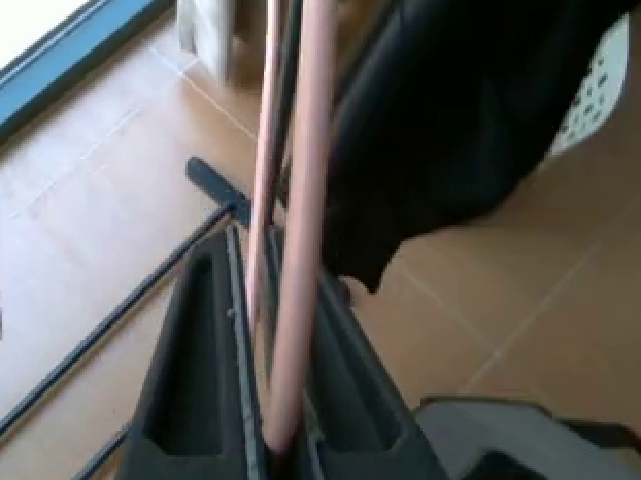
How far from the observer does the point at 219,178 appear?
126.0cm

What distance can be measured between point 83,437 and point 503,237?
82.9 centimetres

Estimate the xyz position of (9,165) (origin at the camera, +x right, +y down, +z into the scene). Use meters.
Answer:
(-0.604, -0.147, 1.234)

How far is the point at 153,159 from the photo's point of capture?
1.273 metres

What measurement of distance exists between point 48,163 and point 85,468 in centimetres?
58.3

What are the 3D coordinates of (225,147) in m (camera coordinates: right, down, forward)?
(-0.187, -0.178, 1.297)

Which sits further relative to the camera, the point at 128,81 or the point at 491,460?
the point at 128,81

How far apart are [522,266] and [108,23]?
0.924m

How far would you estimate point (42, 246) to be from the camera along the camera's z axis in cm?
118.2

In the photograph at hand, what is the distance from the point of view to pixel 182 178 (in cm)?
126.4

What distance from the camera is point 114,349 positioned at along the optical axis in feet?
3.691

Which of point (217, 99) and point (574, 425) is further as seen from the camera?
point (217, 99)

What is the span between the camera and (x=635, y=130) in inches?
55.82

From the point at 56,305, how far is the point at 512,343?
80.2 cm

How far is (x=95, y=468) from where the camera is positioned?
3.421 feet

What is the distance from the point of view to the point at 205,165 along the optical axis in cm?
126.6

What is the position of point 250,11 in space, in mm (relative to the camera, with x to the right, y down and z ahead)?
(-131, -410, 1228)

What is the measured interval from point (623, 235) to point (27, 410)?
1107mm

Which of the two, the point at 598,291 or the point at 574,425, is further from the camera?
the point at 598,291

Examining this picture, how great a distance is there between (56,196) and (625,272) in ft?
3.430

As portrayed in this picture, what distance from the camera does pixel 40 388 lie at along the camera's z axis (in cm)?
107.6
